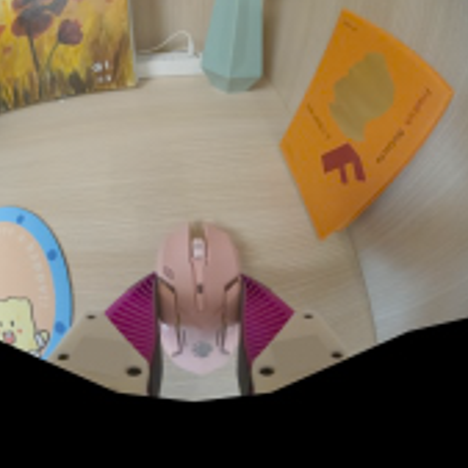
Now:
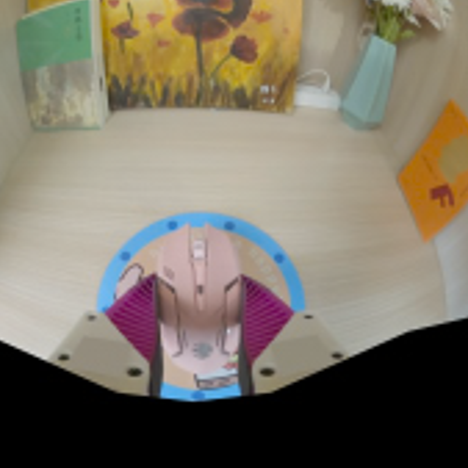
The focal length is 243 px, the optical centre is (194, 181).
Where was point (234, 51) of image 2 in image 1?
[60, 38]
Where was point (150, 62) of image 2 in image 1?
[1, 69]
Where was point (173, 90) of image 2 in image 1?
[20, 89]
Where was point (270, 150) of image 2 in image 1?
[90, 134]
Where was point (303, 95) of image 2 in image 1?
[157, 64]
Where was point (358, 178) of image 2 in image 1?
[202, 152]
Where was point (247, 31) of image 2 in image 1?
[70, 14]
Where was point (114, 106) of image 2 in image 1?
out of view
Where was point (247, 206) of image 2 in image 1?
[41, 198]
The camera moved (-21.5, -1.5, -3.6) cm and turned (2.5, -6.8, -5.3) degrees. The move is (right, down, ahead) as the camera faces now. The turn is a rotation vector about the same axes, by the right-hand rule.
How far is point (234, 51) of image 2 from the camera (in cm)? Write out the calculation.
Match in image 1: (60, 38)
Lens distortion: too large to triangulate
Depth by eye ≈ 34.7 cm
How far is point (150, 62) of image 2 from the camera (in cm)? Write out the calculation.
Match in image 1: (1, 69)
Lens distortion: too large to triangulate
Depth by eye ≈ 36.9 cm
